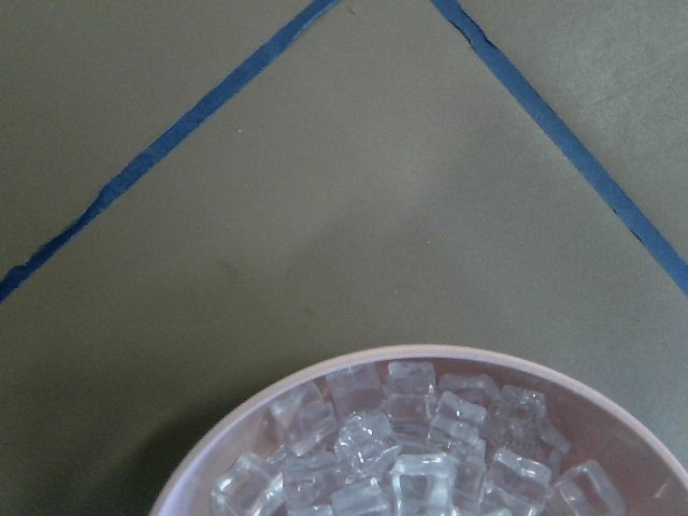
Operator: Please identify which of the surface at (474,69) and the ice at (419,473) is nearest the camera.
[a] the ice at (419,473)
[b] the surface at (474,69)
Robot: a
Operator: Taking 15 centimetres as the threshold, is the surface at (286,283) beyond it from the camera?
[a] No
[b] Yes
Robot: b
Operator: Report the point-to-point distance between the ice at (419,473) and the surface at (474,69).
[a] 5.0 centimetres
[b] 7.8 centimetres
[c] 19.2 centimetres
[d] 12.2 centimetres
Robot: c
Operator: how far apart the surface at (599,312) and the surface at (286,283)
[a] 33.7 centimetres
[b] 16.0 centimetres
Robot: b
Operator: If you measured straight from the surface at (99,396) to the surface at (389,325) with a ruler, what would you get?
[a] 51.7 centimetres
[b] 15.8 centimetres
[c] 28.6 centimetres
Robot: b
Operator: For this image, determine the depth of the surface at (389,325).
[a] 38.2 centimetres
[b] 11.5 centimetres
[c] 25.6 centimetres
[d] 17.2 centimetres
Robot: c
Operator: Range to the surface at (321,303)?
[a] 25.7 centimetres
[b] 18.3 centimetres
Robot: a
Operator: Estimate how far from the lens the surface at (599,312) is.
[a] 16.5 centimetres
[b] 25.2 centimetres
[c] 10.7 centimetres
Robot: b
